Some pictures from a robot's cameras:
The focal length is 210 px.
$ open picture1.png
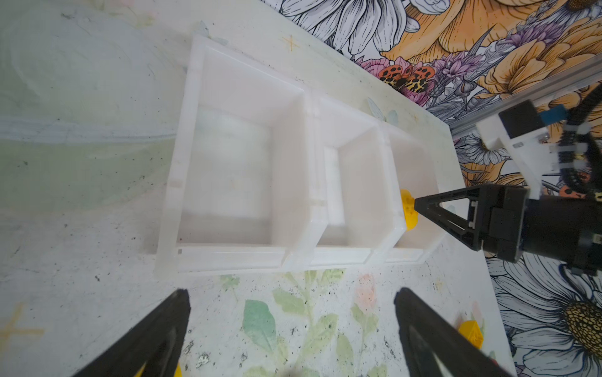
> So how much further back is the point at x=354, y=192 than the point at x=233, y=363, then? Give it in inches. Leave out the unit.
4.5
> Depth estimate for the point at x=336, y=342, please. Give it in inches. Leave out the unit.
9.9
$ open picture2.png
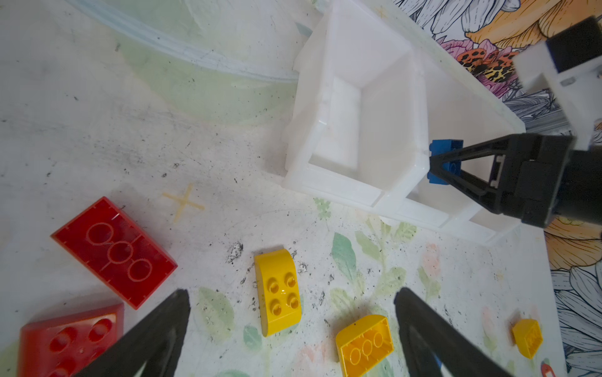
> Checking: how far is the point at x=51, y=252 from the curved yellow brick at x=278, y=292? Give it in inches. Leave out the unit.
6.2
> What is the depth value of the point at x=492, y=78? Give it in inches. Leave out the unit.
21.2
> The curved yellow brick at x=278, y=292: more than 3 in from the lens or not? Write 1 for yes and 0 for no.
1
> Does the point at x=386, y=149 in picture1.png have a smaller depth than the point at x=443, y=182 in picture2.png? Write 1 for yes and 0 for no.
0
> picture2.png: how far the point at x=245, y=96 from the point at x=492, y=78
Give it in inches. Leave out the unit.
26.1
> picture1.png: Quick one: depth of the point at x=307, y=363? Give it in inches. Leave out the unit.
9.0
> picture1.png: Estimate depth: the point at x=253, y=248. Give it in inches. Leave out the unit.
7.4
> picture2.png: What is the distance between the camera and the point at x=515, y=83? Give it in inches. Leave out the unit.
21.2
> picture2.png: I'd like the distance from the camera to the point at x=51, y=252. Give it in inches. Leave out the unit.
5.4
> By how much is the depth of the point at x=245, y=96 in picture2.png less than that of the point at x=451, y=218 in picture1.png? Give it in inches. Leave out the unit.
2.4
